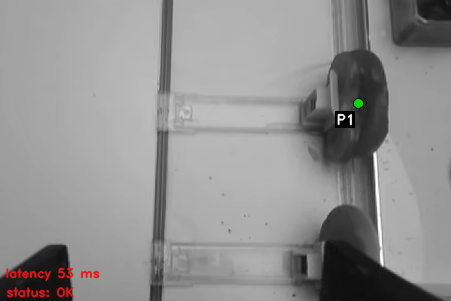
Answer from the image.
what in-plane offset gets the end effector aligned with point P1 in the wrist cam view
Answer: 13.1 cm right, 0.9 cm up
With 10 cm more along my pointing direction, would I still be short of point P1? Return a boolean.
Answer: True
